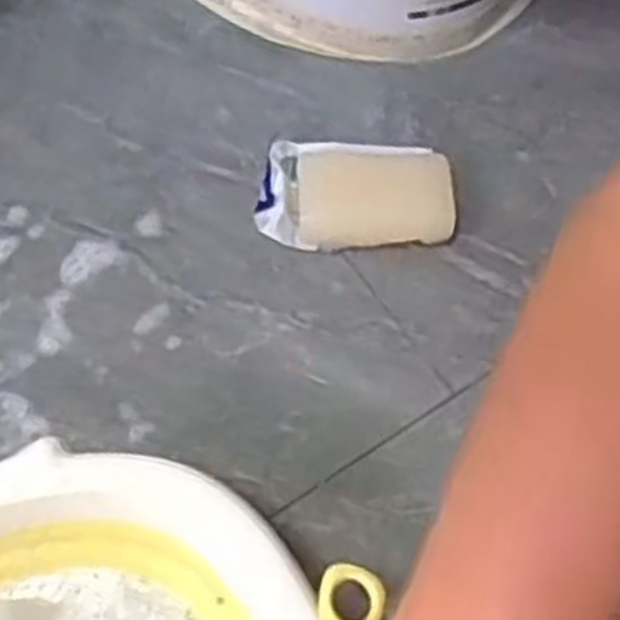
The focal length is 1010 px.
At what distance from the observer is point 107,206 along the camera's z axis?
62.1 centimetres

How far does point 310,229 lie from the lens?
605mm

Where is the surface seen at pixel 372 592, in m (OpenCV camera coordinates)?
(0.027, 0.121, 0.445)

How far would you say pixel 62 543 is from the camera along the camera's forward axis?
0.475m

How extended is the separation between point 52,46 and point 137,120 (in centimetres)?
8.8

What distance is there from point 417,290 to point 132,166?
19.6 centimetres

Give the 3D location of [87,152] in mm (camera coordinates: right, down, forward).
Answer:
(-141, -100, 639)

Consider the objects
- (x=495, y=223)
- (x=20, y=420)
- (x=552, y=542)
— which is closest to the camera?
(x=552, y=542)

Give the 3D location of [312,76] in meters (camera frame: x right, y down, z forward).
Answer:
(0.001, -0.157, 0.675)

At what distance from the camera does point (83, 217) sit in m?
0.616

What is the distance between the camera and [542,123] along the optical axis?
671 millimetres

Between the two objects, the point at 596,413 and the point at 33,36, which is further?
the point at 33,36

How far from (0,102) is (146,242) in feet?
0.474

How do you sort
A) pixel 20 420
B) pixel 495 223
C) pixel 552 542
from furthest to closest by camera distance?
1. pixel 495 223
2. pixel 20 420
3. pixel 552 542

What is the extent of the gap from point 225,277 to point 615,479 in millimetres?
374

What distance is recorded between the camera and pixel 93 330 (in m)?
0.583

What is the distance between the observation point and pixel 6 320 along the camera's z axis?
585 millimetres

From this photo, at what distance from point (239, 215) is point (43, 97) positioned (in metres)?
0.157

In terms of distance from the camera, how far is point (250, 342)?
0.588 metres

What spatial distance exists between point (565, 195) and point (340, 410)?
0.204 meters

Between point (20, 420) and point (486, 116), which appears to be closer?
point (20, 420)

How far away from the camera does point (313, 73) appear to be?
677 mm
